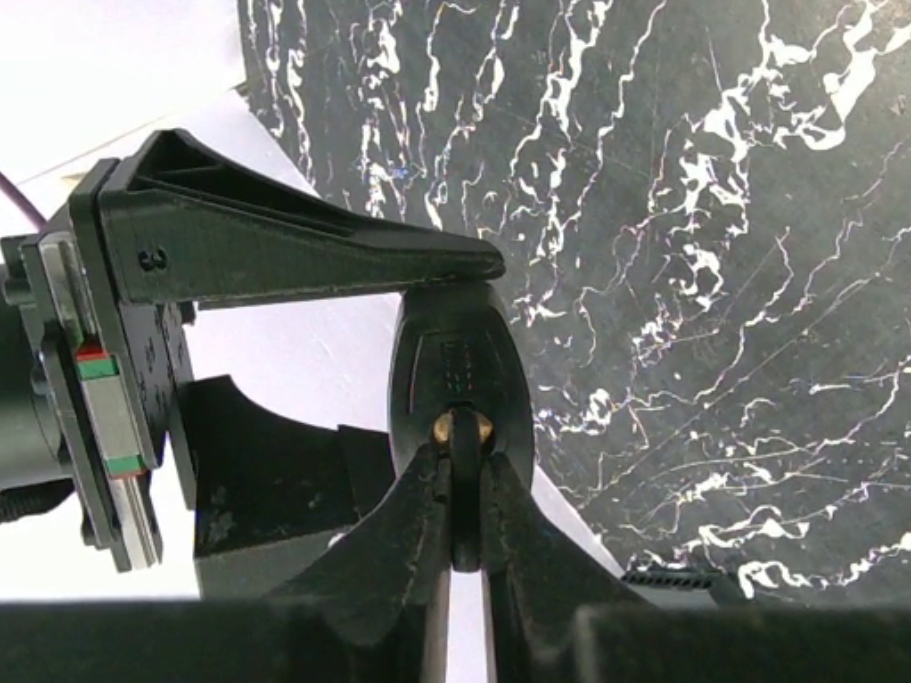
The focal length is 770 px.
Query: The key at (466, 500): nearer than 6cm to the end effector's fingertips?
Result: Yes
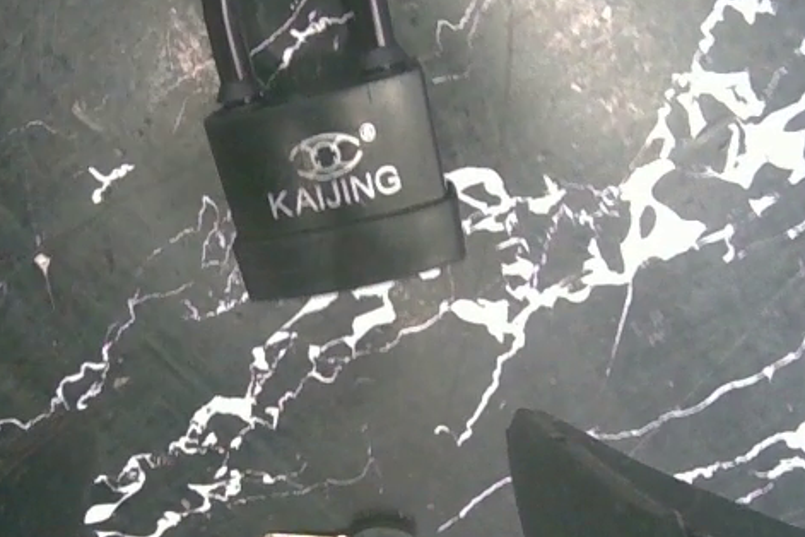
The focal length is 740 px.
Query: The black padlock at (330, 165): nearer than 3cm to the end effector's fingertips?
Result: No
